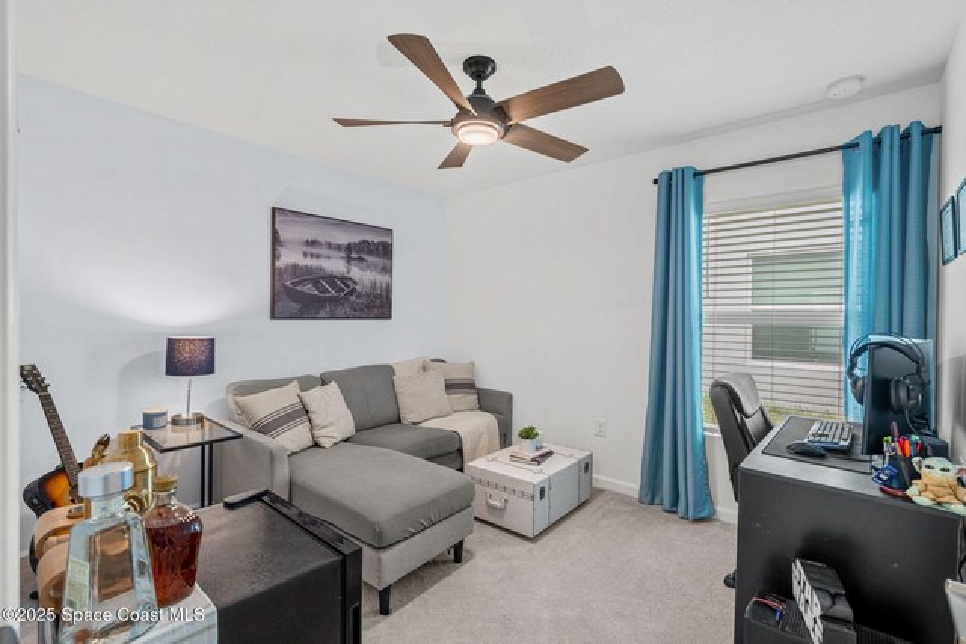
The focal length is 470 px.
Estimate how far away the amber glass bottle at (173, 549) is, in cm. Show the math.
Edge pixels: (165, 475), (185, 598)
Actual span: about 18.6 cm
Span in pixels = sqrt((185 - 165)^2 + (598 - 475)^2) = 125 px
Distance = focal length * actual span / span in pixels = 470 * 18.6 / 125 = 69.9 cm
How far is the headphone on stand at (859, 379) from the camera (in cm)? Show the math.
Edge pixels: (845, 370), (932, 370)
Actual span: about 28.9 cm
Span in pixels = 932 - 845 = 87 px
Distance = focal length * actual span / span in pixels = 470 * 28.9 / 87 = 156.1 cm
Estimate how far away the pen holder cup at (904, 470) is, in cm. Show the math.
Edge pixels: (894, 455), (908, 488)
Actual span: about 10.3 cm
Span in pixels = sqrt((908 - 894)^2 + (488 - 455)^2) = 36 px
Distance = focal length * actual span / span in pixels = 470 * 10.3 / 36 = 134.5 cm
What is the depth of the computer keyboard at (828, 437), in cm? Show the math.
Edge pixels: (805, 437), (852, 441)
Actual span: about 18.8 cm
Span in pixels = sqrt((852 - 805)^2 + (441 - 437)^2) = 47 px
Distance = focal length * actual span / span in pixels = 470 * 18.8 / 47 = 188.0 cm
